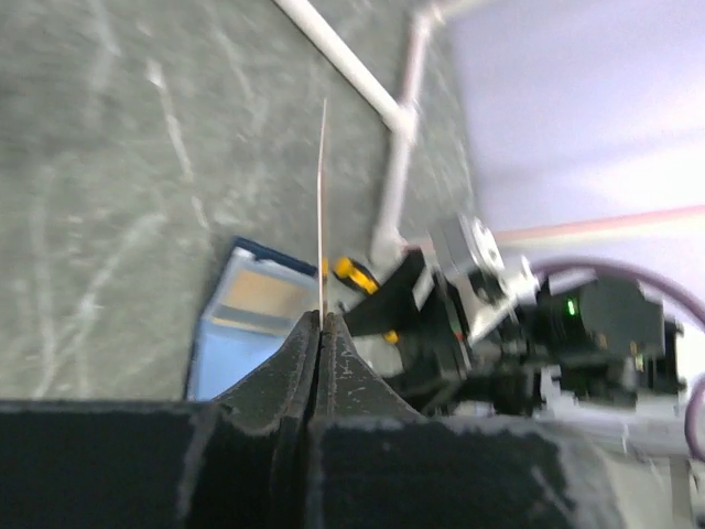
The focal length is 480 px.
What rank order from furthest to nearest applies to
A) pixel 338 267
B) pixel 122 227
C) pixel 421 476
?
pixel 338 267 → pixel 122 227 → pixel 421 476

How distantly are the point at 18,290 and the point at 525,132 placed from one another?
80.2cm

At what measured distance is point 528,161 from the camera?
86.4cm

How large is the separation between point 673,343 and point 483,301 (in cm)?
19.0

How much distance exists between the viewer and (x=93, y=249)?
0.334 meters

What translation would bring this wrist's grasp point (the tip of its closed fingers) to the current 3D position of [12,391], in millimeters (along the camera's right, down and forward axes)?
(-204, 61, 141)

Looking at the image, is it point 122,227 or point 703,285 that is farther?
point 703,285

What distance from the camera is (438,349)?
1.035 feet

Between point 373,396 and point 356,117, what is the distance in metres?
0.550

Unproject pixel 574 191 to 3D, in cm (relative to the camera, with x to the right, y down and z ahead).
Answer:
(38.6, -12.7, 83.1)

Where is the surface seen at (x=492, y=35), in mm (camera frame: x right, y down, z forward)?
(246, -401, 836)

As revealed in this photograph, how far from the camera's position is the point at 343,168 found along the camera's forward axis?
56.8cm

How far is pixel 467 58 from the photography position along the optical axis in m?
0.873

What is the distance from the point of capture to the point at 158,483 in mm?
30

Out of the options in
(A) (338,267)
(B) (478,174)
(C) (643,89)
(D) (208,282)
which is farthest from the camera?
(B) (478,174)

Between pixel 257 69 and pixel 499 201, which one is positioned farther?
pixel 499 201

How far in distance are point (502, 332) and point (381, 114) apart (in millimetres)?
370

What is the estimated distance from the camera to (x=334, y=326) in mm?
128

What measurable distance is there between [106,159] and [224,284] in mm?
133

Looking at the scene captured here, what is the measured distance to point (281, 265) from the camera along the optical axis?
0.450 m

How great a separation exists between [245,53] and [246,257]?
20.1 centimetres

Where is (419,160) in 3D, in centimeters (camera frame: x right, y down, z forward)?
(10.0, -15.6, 71.9)

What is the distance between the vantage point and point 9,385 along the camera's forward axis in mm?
289

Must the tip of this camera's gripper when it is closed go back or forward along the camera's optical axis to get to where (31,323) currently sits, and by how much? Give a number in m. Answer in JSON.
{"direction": "forward", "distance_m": 0.151}

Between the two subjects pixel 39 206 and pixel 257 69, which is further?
pixel 257 69

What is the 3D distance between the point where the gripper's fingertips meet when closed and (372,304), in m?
0.230

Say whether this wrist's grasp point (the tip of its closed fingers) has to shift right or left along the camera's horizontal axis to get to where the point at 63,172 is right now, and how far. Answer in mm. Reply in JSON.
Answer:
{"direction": "left", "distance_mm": 190}
